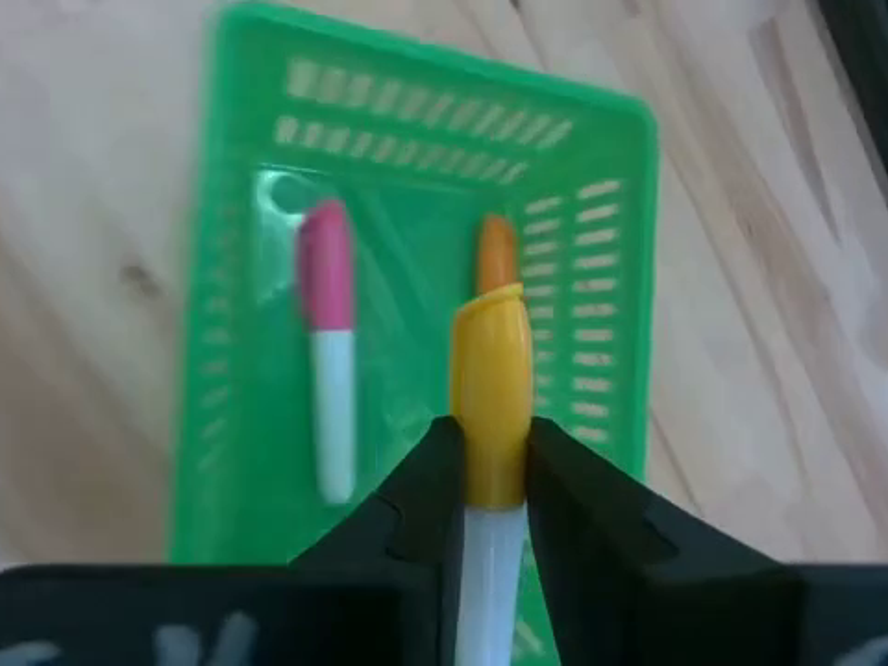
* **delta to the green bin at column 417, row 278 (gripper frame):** Left: 1.7cm, up: 0.5cm and forward: 9.2cm.
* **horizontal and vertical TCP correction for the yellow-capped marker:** Left: 0.2cm and up: 1.2cm.
